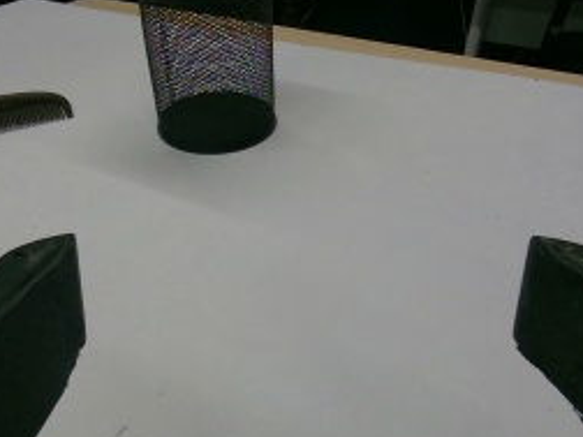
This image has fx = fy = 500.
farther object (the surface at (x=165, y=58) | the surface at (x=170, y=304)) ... the surface at (x=165, y=58)
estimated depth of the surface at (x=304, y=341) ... 8.2in
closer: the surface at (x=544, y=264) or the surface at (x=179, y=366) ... the surface at (x=544, y=264)
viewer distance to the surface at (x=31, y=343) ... 2.7in
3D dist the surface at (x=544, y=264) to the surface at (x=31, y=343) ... 3.3in
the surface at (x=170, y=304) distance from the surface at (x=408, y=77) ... 11.4in
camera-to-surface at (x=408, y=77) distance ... 16.5in
